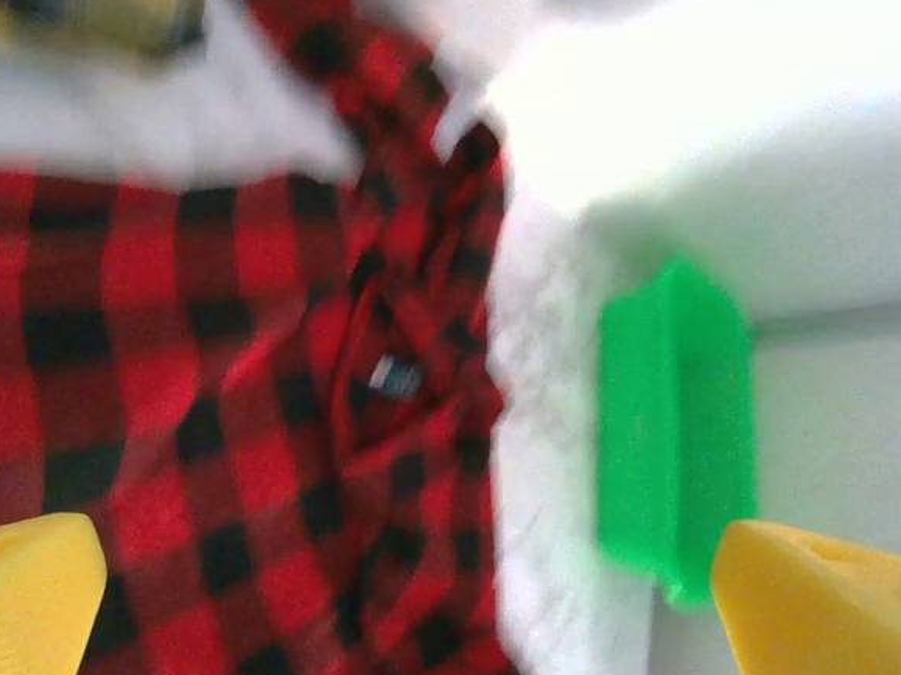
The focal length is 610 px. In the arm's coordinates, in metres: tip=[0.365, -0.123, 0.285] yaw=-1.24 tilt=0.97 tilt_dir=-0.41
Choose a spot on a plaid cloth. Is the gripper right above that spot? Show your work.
Plaid cloth: pixel (232, 374)
Going straight down, the gripper lands at: (19, 476)
Offset right in the picture ~ 0.112 m
Offset up in the picture ~ 0.059 m
Picture right, in the arm's axes = (cos(yaw), sin(yaw)) = (cos(-1.24), sin(-1.24)) = (0.325, -0.946)
Picture up, in the arm's axes = (-sin(yaw), cos(yaw)) = (0.946, 0.325)
Move = offset right * picture right + offset up * picture up = 0.112 * (0.325, -0.946) + 0.059 * (0.946, 0.325) = (0.092, -0.087) m
New position = tip + move = (0.365, -0.123) + (0.092, -0.087) = (0.457, -0.210) m
Distance to move = sqrt(0.092**2 + (-0.087)**2) = 0.127 m
Lined up (within 0.02 m)? 0.127 >= 0.02, so no
